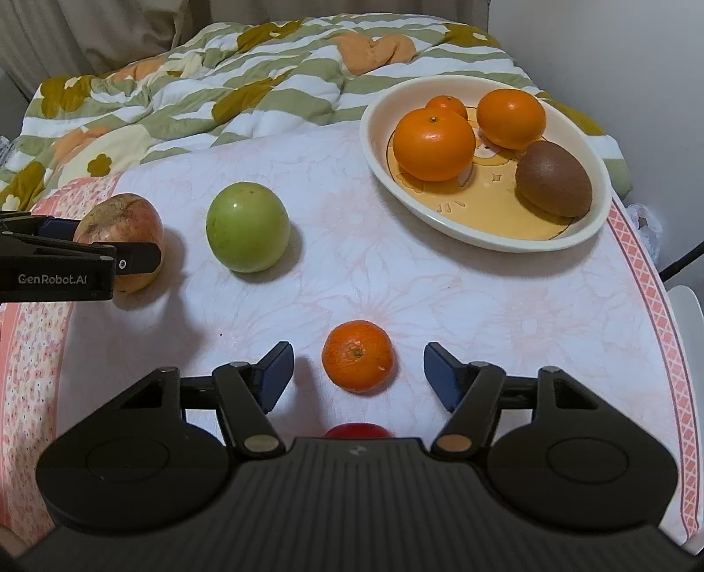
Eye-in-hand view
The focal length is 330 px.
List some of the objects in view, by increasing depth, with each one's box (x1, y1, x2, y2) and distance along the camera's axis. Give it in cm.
- large orange: [321, 320, 394, 392]; 13.7 cm
- red round fruit: [324, 423, 393, 439]; 14.0 cm
- red round fruit: [73, 193, 165, 294]; 16.7 cm
- green apple: [206, 182, 290, 273]; 17.5 cm
- brown avocado: [516, 140, 592, 217]; 19.0 cm
- large orange: [392, 108, 476, 181]; 19.8 cm
- large orange: [477, 88, 546, 150]; 21.5 cm
- large orange: [425, 95, 468, 120]; 23.5 cm
- white yellow bowl: [360, 75, 613, 252]; 24.2 cm
- green patterned blanket: [0, 14, 631, 210]; 68.7 cm

